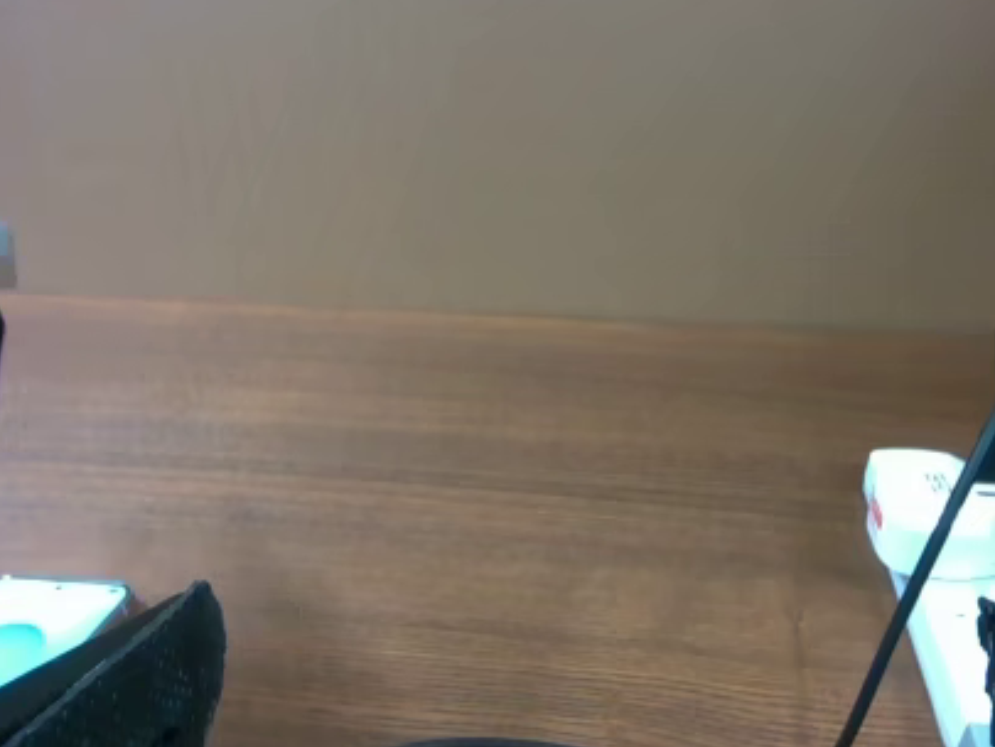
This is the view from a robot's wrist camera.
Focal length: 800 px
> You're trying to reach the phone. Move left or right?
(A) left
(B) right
A
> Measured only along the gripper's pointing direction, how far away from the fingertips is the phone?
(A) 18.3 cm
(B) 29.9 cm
A
